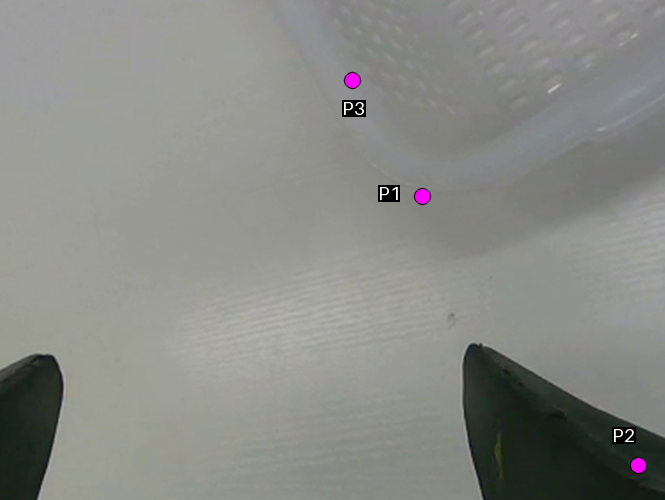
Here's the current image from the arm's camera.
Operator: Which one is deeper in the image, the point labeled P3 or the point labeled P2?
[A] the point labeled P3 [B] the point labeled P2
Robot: [A] the point labeled P3
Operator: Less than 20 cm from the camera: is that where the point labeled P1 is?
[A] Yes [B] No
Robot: [B] No
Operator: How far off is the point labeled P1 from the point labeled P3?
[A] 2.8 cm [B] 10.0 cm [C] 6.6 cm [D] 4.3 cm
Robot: [B] 10.0 cm
